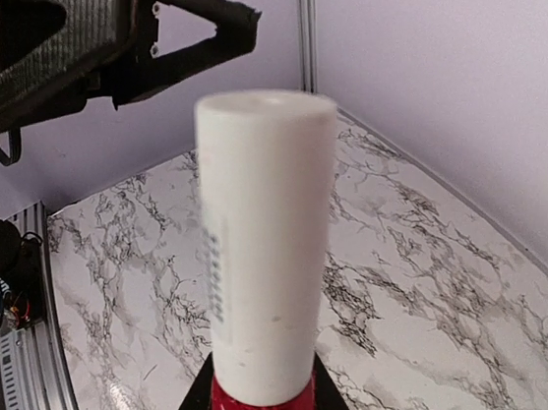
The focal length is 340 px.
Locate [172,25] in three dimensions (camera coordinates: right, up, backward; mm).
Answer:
(-202, 363, -598)

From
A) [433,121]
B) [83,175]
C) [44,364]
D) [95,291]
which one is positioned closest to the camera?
[44,364]

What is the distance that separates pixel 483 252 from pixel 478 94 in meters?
0.260

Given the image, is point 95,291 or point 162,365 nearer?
point 162,365

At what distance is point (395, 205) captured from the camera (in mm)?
571

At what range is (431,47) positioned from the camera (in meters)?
0.520

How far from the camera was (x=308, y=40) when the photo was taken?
78.3cm

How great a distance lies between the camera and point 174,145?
2.534 feet

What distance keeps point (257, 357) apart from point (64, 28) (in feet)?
0.247

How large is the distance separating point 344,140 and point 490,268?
39.5 cm

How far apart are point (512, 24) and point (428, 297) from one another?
425 millimetres

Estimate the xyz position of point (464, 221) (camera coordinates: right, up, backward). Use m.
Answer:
(0.333, -0.031, -0.529)

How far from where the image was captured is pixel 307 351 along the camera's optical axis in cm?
5.0

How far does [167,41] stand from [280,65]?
30.1cm

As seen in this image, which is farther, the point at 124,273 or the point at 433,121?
the point at 433,121

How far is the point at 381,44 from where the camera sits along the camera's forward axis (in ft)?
2.017

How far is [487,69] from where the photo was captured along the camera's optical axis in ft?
1.463

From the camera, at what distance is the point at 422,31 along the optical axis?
51.9 centimetres

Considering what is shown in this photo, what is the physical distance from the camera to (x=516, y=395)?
1.058 feet

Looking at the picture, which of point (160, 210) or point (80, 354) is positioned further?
point (160, 210)

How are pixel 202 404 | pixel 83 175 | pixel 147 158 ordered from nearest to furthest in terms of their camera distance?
1. pixel 202 404
2. pixel 83 175
3. pixel 147 158

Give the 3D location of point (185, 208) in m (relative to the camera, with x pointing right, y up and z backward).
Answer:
(-0.161, -0.008, -0.604)

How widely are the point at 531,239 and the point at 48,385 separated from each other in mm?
814
